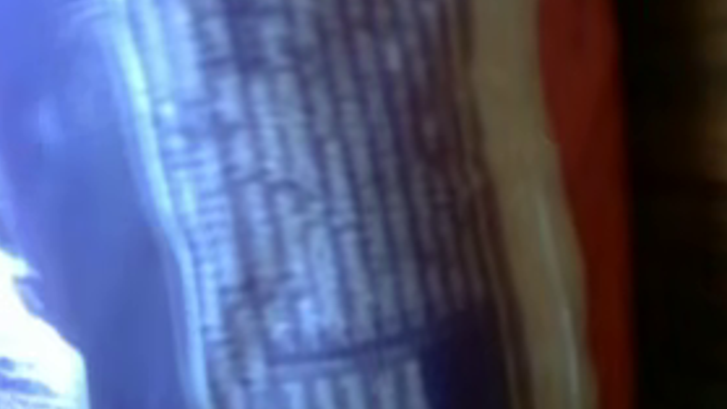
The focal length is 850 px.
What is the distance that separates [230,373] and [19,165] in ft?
0.11

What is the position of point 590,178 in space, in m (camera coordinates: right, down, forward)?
(0.021, -0.002, 0.077)

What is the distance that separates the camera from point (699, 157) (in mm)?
85

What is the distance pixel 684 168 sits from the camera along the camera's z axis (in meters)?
0.09

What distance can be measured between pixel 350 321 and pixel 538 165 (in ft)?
0.07

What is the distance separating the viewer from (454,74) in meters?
0.07

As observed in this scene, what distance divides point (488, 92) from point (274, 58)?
0.02m

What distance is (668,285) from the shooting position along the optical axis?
9.3 cm

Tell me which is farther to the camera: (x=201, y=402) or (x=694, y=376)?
(x=694, y=376)

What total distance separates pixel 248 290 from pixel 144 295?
0.01m

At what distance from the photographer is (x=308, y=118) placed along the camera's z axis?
2.74 inches

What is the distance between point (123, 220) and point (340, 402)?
0.081 feet

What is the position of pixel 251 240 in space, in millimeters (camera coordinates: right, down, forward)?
(-9, 3, 71)

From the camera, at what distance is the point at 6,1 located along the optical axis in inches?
3.28

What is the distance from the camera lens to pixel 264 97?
7.0 centimetres

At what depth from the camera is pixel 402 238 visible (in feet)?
0.23

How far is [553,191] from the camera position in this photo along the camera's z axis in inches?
2.93

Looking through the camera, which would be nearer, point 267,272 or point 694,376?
point 267,272

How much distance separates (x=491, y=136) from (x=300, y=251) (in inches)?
0.74

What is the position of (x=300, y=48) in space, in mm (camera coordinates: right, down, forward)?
(-5, -13, 68)
